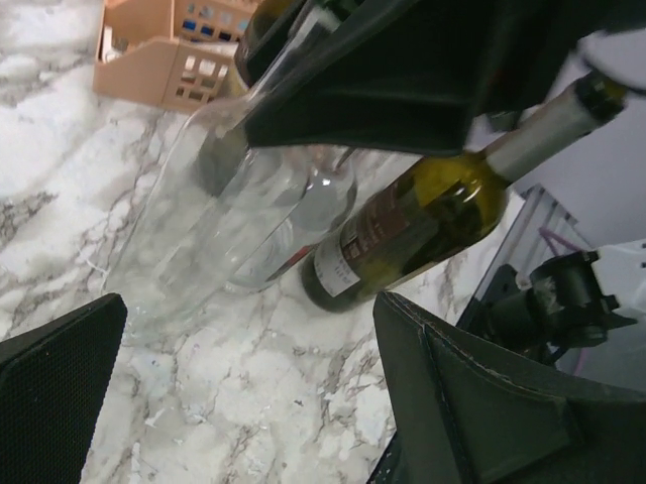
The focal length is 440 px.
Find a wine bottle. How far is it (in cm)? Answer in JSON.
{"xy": [433, 214], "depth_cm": 30.5}
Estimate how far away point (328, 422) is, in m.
0.399
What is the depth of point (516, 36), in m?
0.132
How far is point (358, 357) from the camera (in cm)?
44.3
